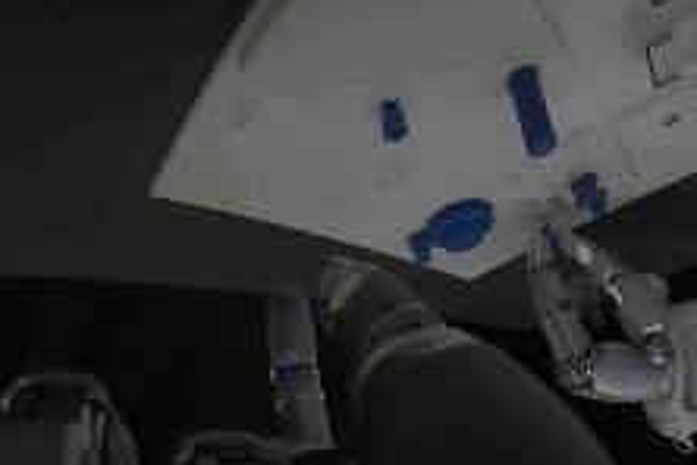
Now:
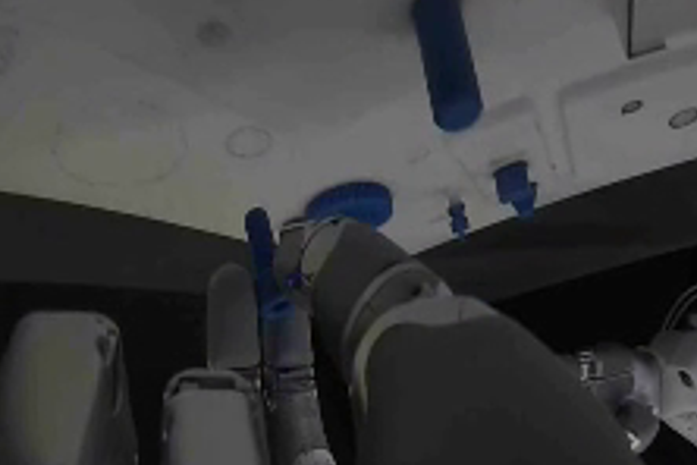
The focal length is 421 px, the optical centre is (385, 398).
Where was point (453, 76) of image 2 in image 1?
[536, 124]
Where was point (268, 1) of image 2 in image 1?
[422, 86]
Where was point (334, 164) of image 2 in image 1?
[450, 189]
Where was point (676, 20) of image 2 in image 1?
[685, 56]
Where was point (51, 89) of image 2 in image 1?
[270, 138]
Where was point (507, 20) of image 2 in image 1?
[567, 79]
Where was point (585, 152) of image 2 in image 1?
[642, 159]
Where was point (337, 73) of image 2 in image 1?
[460, 125]
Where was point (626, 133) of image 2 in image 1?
[672, 140]
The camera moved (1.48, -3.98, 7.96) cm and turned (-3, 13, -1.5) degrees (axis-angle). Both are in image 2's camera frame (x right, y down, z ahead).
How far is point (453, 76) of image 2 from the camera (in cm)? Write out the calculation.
Match in image 1: (536, 124)
Lens distortion: too large to triangulate
Depth ≈ 11.2 cm
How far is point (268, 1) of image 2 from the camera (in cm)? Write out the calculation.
Match in image 1: (422, 86)
Lens distortion: too large to triangulate
Depth ≈ 10.2 cm
